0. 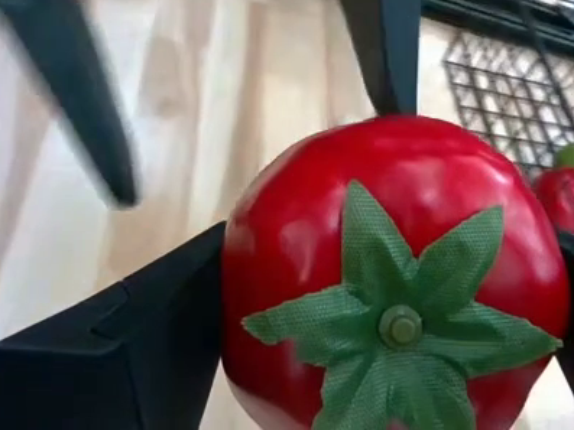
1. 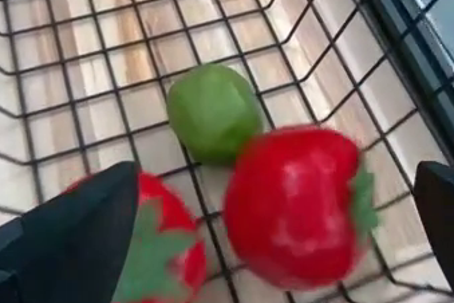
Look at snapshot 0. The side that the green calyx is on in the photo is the right.
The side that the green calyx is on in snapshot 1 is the right.
